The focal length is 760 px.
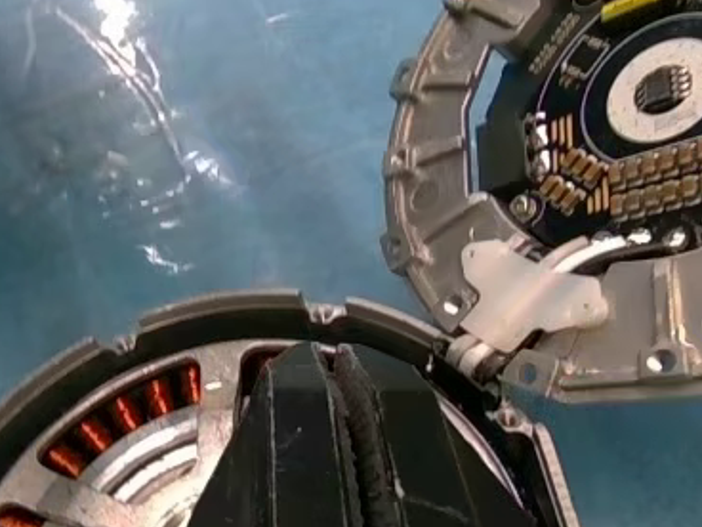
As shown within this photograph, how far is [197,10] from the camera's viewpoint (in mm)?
268

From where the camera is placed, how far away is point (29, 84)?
0.251m

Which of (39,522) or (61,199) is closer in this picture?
(39,522)

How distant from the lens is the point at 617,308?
4.12 inches

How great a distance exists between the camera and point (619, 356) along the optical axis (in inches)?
4.02

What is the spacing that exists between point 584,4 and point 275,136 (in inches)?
4.07

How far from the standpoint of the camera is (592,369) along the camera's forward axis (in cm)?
10.3

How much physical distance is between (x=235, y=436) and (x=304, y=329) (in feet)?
0.140

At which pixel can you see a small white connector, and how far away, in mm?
[535, 291], 110 mm

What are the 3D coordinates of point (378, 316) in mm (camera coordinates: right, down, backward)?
(4, 8, -118)

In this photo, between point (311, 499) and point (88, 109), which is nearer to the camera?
point (311, 499)

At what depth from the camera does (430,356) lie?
11.7cm

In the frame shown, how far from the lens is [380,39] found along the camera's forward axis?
0.236 meters

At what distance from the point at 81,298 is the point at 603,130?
12.0 centimetres

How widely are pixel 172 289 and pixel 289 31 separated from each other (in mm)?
112

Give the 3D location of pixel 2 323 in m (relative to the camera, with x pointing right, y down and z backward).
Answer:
(-0.084, 0.015, -0.173)

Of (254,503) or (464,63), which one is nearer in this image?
(254,503)

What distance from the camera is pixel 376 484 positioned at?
69 mm
